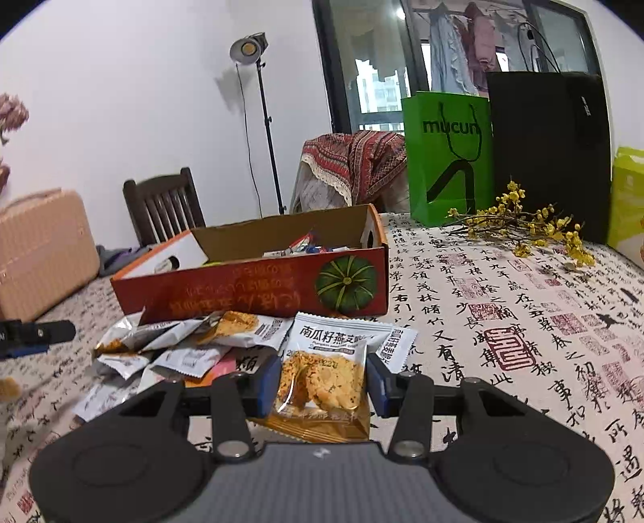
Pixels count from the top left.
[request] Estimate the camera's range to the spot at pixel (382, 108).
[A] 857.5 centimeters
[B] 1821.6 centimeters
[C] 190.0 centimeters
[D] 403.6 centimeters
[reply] [C] 190.0 centimeters
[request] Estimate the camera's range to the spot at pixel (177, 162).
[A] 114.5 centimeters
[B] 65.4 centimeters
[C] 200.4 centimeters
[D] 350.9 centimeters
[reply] [A] 114.5 centimeters
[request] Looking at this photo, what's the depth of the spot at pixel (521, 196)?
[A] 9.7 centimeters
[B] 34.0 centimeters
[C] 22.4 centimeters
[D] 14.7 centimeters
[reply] [B] 34.0 centimeters
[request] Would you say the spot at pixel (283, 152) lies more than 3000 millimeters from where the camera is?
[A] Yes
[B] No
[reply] [B] No
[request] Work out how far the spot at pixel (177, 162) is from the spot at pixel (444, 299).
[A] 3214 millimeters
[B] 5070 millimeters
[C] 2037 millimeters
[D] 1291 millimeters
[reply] [D] 1291 millimeters
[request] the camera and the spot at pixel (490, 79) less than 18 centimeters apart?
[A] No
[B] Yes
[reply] [A] No
